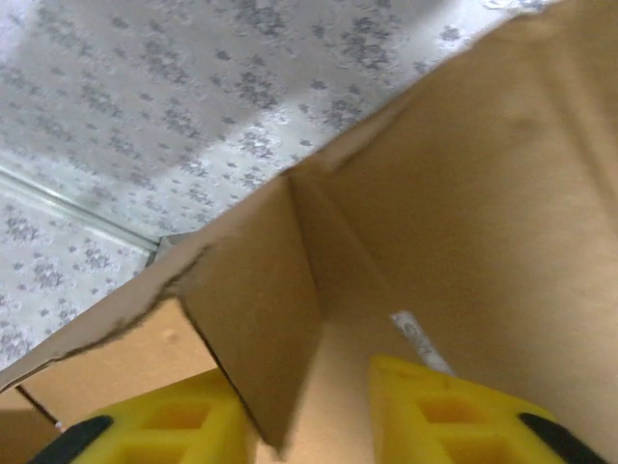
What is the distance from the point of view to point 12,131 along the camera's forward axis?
49.6cm

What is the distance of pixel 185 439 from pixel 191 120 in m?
0.403

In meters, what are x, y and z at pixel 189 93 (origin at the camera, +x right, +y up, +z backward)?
(-0.121, 0.139, -0.376)

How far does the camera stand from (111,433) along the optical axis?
0.060 m

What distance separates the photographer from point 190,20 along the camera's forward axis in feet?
0.979

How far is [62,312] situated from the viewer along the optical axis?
65.2 cm

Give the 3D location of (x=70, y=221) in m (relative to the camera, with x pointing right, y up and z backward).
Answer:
(-0.434, 0.019, -0.677)

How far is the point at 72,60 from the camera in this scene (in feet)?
1.175

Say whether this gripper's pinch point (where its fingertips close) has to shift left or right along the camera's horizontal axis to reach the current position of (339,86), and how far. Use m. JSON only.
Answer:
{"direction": "right", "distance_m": 0.025}

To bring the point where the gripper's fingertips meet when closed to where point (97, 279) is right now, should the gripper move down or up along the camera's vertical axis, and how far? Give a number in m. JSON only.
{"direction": "down", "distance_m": 0.054}

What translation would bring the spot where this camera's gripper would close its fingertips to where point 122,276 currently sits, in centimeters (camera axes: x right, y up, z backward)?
(-37.5, -5.3, -65.2)

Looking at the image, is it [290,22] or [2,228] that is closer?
[290,22]

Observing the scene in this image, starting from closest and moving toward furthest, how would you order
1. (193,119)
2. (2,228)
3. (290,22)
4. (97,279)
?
(290,22)
(193,119)
(2,228)
(97,279)

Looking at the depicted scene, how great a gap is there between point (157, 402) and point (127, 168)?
1.757 feet

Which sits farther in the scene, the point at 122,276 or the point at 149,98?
the point at 122,276

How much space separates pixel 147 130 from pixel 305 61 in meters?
0.229

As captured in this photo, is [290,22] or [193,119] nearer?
[290,22]

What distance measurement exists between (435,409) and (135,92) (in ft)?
1.360

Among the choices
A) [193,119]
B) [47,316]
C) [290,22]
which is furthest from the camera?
[47,316]

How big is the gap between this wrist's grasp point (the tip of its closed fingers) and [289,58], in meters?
0.289

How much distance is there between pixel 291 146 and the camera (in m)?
0.429

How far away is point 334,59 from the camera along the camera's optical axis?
1.018ft

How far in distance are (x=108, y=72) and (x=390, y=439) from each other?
16.29 inches

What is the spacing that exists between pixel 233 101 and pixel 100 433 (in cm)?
35.9

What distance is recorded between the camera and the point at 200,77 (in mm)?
354

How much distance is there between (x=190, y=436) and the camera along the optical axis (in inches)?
2.38

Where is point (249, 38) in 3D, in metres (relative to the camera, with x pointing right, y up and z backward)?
(-0.049, 0.158, -0.305)
